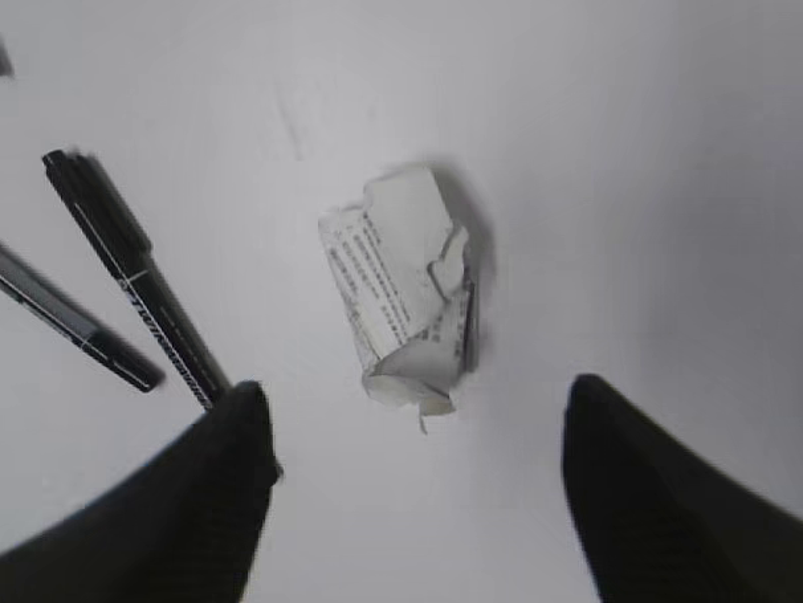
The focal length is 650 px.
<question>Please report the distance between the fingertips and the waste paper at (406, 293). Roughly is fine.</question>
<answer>Estimated at 10 cm.</answer>
